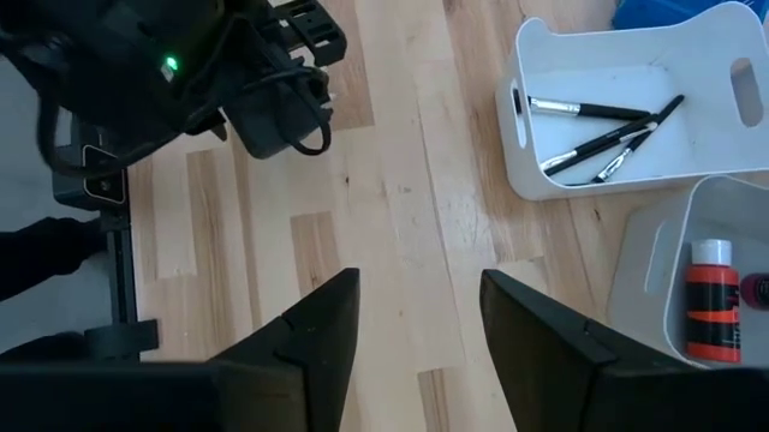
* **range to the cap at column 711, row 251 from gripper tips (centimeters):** 34.5
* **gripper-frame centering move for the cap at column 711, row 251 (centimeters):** 26.6 right and 8.6 down
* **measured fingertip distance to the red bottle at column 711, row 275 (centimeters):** 33.9
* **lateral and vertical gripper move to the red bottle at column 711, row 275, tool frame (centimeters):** 26.2 right and 10.2 down
